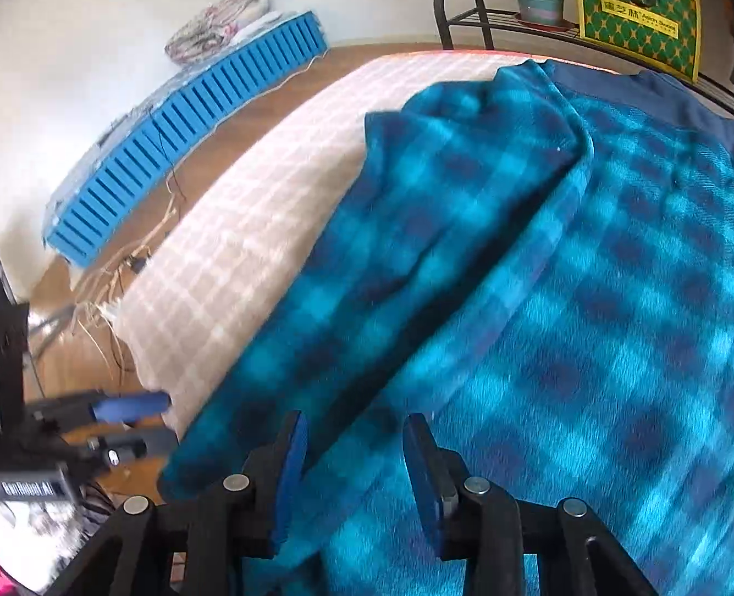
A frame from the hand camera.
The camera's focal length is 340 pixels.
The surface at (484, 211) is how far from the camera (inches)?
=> 8.0
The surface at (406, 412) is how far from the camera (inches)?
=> 5.8
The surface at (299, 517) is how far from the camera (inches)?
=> 5.1
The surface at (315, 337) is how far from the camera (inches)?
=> 7.9
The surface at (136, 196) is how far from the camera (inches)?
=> 49.3
